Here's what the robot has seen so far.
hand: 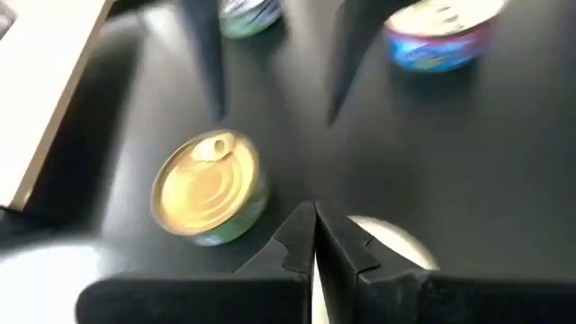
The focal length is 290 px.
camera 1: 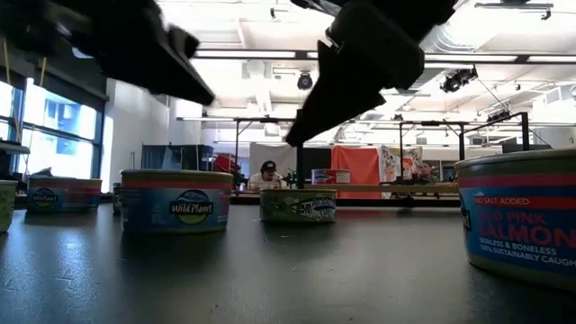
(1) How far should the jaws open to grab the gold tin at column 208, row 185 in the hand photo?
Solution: 9.2 centimeters.
